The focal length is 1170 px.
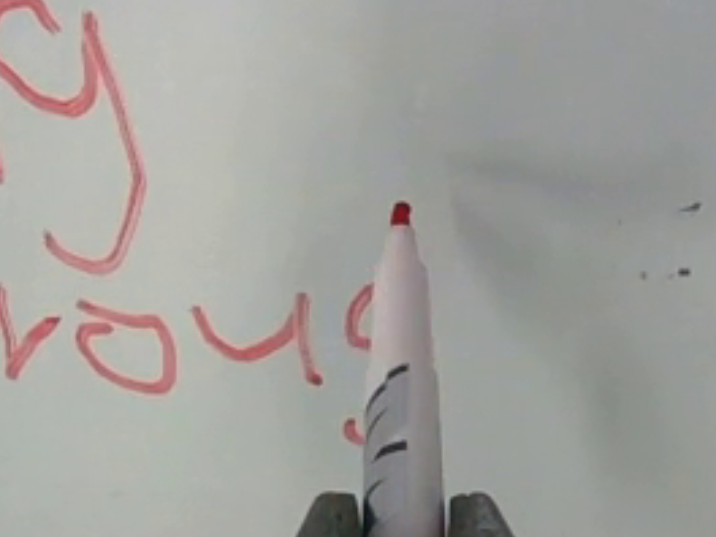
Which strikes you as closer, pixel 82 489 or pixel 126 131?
pixel 126 131

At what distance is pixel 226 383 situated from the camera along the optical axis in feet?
0.751

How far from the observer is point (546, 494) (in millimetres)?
233

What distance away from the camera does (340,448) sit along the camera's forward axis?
0.234 meters

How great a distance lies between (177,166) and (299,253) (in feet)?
0.084

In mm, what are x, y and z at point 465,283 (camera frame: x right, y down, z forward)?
(19, 3, 207)

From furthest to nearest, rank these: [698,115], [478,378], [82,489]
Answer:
[82,489]
[478,378]
[698,115]

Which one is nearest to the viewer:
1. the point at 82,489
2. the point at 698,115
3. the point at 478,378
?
the point at 698,115

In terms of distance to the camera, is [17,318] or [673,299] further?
[17,318]

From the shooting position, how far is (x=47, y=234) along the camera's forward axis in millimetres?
215

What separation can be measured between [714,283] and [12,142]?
122mm

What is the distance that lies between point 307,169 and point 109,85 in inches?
1.36

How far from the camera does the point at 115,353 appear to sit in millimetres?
229

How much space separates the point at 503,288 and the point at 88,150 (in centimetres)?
7.5

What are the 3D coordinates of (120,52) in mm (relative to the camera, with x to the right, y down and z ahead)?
(-37, -34, 193)

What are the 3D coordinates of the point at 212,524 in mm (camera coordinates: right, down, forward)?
(-31, 56, 252)

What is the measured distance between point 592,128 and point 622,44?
0.048 feet

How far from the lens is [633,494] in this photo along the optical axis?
230 millimetres

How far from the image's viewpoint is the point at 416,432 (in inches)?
5.76

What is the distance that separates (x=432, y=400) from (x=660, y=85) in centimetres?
6.5

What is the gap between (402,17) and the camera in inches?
7.17

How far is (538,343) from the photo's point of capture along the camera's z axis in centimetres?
21.3

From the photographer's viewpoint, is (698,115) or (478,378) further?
(478,378)
